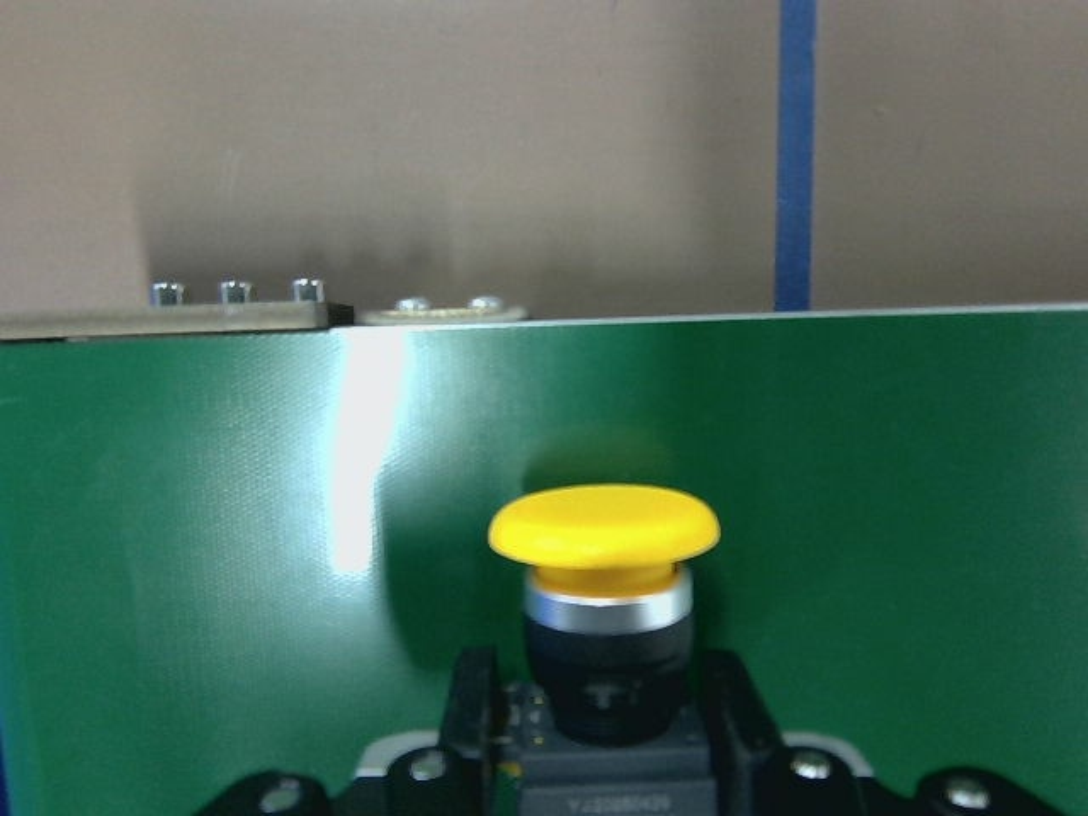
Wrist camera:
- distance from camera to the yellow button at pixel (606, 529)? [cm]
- Around 13.3 centimetres.
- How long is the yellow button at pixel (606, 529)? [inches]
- Maybe 1.6 inches.
